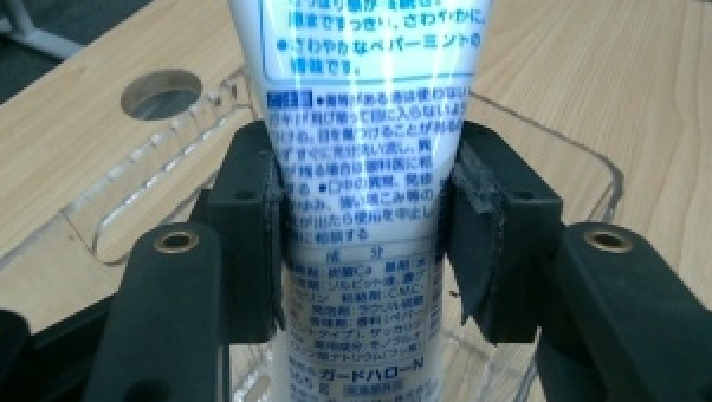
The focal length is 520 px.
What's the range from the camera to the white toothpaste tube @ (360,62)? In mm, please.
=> 84 millimeters.
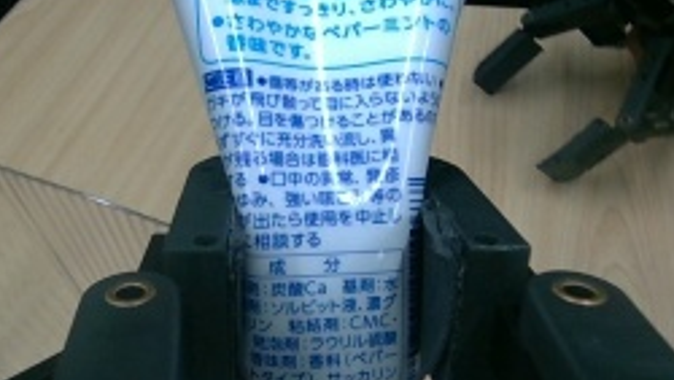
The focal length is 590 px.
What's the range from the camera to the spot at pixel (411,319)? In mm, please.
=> 93 millimeters.
